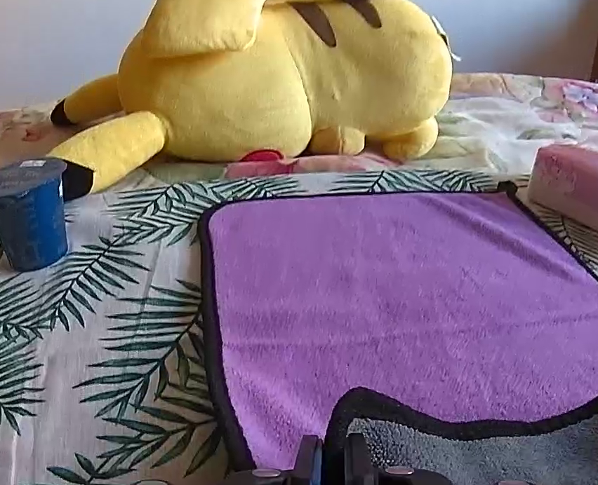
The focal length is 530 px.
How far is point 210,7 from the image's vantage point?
485mm

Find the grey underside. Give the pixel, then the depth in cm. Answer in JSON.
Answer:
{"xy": [578, 444], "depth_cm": 18.9}

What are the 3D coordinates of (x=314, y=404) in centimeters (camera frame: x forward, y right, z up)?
(24.1, 0.7, -7.7)

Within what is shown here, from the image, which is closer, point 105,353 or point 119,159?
point 105,353

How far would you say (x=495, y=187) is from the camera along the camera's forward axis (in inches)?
19.60

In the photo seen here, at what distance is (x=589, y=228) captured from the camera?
438 millimetres

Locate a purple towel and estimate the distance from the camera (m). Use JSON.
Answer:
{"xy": [403, 297], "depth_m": 0.321}

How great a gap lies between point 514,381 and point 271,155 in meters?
0.375

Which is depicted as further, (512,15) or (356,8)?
(512,15)

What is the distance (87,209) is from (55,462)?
0.260 metres

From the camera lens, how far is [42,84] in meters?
1.441

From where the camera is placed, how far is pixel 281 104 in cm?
54.3

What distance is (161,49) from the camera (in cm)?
47.5

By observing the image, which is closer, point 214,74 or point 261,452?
point 261,452

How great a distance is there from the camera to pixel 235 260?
1.158ft

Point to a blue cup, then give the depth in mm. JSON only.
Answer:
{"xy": [27, 213], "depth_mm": 326}

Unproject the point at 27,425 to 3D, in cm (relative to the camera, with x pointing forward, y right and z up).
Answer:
(22.7, -14.0, -8.6)

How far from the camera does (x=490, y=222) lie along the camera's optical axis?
414 millimetres

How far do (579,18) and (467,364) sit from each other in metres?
1.834

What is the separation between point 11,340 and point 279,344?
0.167 meters

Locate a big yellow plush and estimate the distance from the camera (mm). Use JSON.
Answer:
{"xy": [276, 80], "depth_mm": 538}
